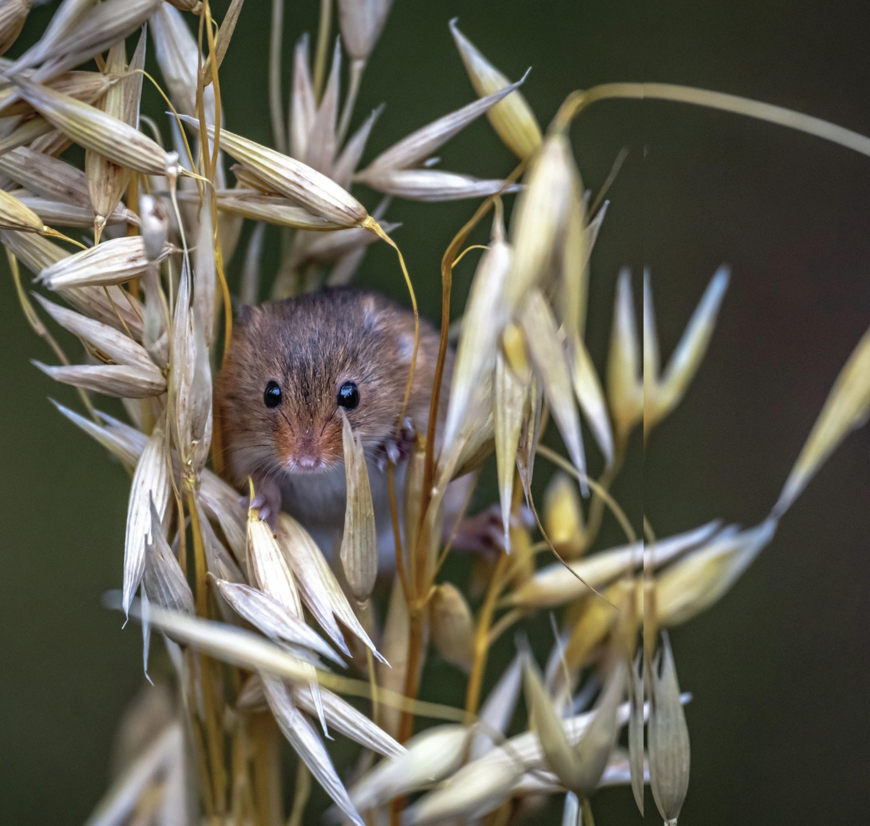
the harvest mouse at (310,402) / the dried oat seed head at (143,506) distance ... 35 millimeters
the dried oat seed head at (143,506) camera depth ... 109 millimeters
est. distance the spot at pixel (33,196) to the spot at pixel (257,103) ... 52 millimeters
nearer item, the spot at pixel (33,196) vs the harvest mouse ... the spot at pixel (33,196)
